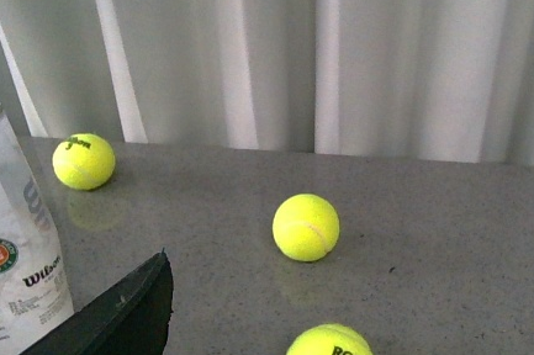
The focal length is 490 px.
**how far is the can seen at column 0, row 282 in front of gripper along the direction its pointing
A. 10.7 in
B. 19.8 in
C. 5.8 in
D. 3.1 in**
C. 5.8 in

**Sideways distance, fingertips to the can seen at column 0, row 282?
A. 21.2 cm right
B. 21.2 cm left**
B. 21.2 cm left

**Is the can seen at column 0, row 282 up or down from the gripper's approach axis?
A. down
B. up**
A. down

